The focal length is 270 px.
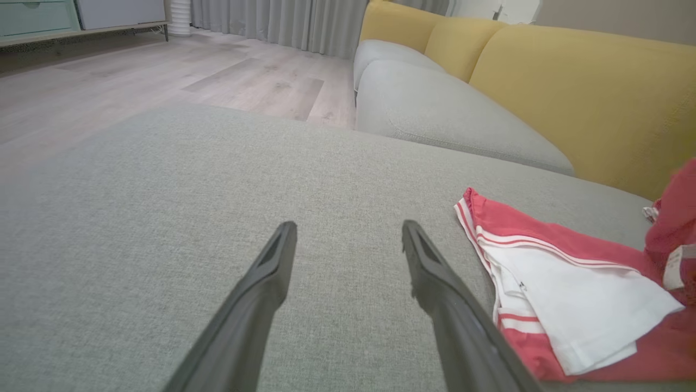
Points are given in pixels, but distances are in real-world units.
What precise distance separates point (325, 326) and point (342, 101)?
1.860 meters

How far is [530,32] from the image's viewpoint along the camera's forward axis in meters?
1.091

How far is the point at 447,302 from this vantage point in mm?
71

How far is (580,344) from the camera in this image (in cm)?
17.7

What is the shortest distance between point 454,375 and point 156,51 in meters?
2.768

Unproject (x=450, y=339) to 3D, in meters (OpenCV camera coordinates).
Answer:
(0.026, 0.034, 0.067)

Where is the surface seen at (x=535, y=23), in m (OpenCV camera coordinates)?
(1.091, -1.066, 1.475)

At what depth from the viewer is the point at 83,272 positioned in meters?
0.175

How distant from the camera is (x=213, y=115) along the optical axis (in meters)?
0.408

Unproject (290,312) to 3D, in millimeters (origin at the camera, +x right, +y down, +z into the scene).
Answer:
(-39, 72, 181)

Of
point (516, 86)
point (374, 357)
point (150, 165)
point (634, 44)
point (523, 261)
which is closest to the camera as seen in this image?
point (374, 357)

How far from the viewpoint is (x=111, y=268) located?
0.180 m

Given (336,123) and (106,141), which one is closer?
(106,141)

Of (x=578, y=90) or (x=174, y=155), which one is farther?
(x=578, y=90)

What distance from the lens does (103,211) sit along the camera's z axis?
21.6cm

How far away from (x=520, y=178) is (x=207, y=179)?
1.425 feet

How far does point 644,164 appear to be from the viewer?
1.978 ft

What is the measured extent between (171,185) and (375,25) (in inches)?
109.93

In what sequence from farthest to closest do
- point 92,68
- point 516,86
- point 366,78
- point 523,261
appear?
1. point 92,68
2. point 366,78
3. point 516,86
4. point 523,261

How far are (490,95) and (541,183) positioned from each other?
3.508 feet

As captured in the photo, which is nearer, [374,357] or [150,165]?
[374,357]

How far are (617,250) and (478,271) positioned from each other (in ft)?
0.529

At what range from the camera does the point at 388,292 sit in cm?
20.5
